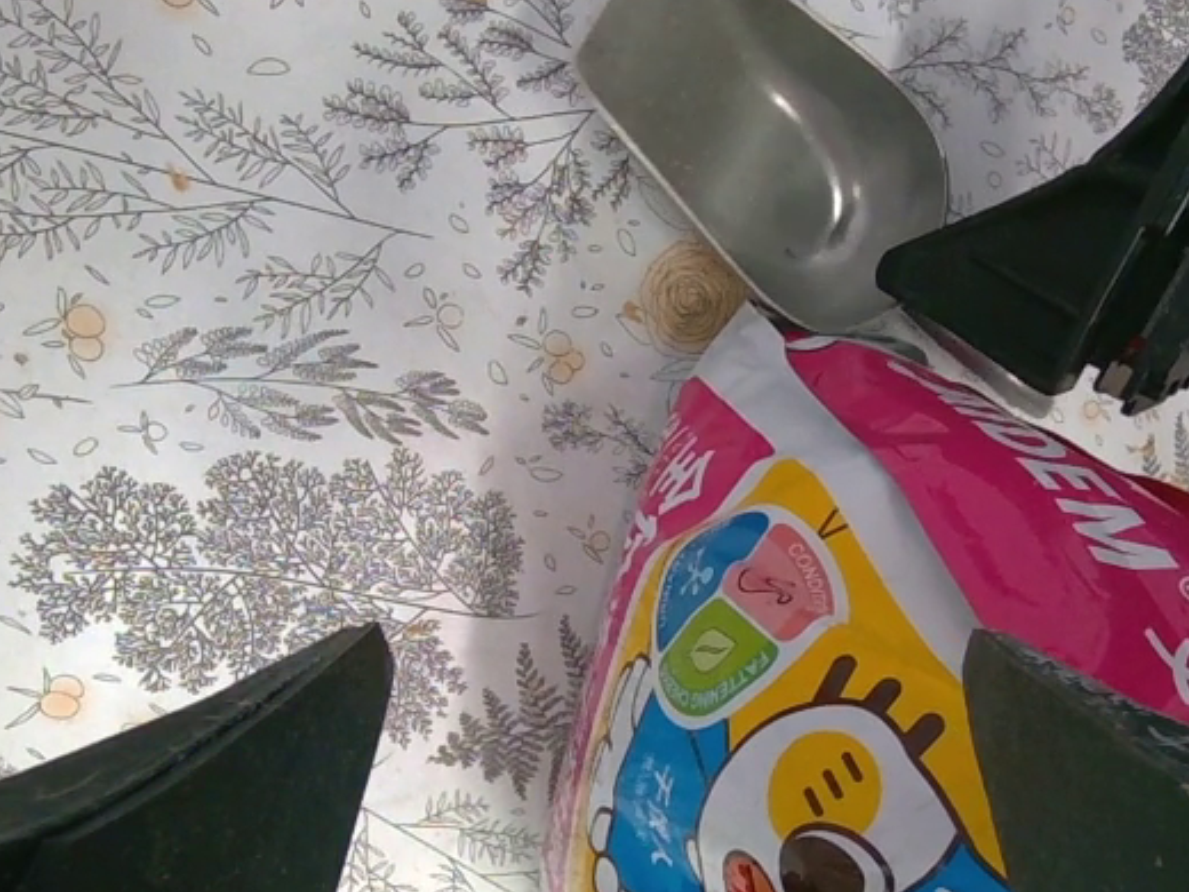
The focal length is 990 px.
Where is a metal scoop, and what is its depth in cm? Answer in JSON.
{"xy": [764, 124], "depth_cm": 33.5}
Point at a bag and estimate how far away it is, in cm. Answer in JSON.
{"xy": [865, 520], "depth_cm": 23.7}
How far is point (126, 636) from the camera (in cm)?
31.2
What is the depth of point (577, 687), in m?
0.368
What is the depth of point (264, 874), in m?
0.106
